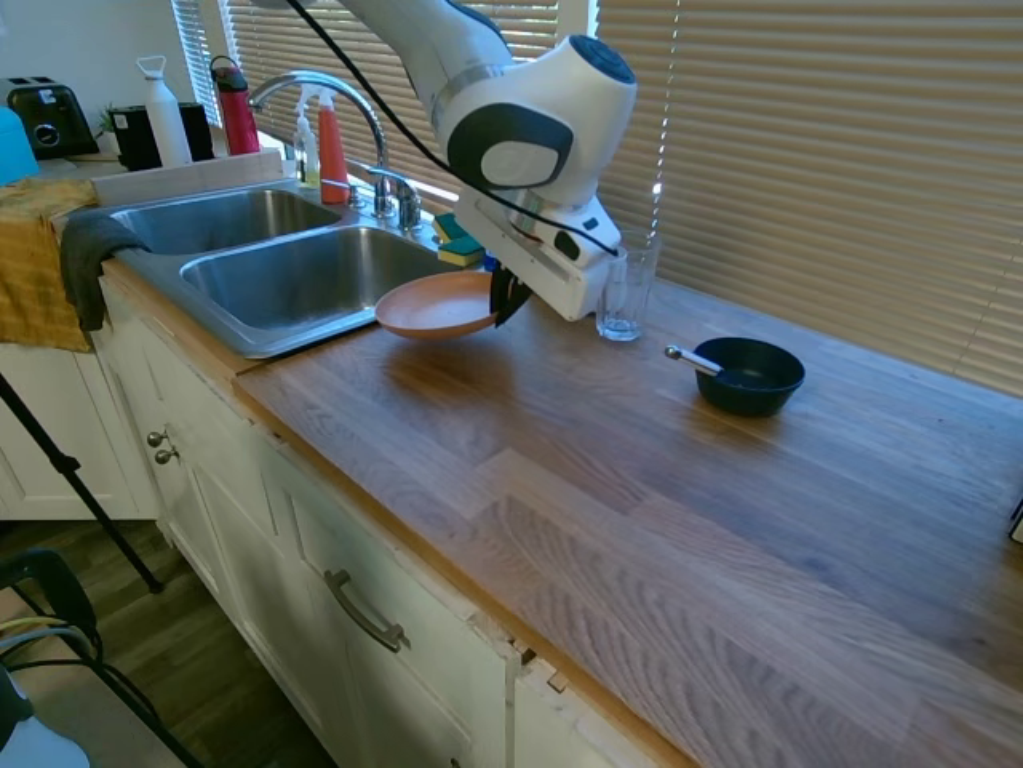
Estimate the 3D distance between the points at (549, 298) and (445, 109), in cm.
23.4
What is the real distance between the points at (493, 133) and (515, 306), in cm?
26.4
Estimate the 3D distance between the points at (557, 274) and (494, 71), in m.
0.22
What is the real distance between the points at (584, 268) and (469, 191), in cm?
17.3
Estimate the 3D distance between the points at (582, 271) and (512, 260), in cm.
10.7
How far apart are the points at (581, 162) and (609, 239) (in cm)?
9.3
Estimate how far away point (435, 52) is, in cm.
55.0
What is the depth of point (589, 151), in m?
0.56
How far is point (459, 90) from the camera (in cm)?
51.6
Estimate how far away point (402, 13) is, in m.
0.52
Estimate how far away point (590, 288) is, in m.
0.64
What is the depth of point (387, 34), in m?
0.54
